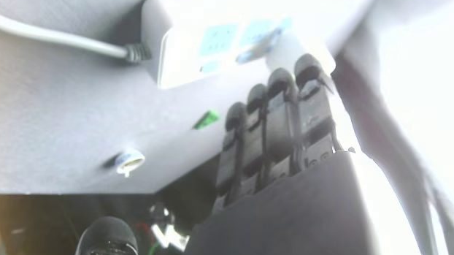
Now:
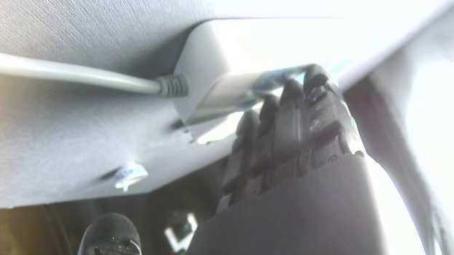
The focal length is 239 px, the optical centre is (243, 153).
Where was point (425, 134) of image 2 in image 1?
[401, 99]
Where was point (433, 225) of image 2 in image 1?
[427, 185]
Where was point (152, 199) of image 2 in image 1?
[159, 200]
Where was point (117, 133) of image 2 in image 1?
[109, 109]
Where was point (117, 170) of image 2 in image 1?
[117, 156]
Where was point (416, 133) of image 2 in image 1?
[393, 99]
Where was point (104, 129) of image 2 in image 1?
[97, 103]
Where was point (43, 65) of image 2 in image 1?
[43, 29]
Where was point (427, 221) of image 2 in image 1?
[420, 183]
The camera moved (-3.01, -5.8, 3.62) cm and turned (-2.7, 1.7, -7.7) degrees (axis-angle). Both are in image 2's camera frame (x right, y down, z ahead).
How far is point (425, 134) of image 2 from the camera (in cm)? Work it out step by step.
In image 1: (401, 99)
Lens distortion: small
Corrected for the turn = (401, 99) rotated by (2.7, -1.7, 7.7) degrees = (399, 109)
Disparity in x = 399 - 425 = -26 px
Pixels from centre = 399 - 243 = 156 px
Depth = (focal length * move right - pixels from centre * move ahead) / disparity = (239 * (-3.01) - 156 * 3.62) / (-26) = (-719.39 - 564.72) / (-26) = -1284.11 / (-26) = 49.4 cm
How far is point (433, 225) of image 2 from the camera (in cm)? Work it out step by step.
In image 1: (427, 185)
Lens distortion: small
Corrected for the turn = (427, 185) rotated by (2.7, -1.7, 7.7) degrees = (410, 196)
Disparity in y = 196 - 225 = -29 px
Pixels from centre = 196 - 153 = 43 px
Depth = (focal length * move down - pixels from centre * move ahead) / disparity = (239 * (-5.8) - 43 * 3.62) / (-29) = (-1386.2 - 155.66) / (-29) = -1541.86 / (-29) = 53.2 cm
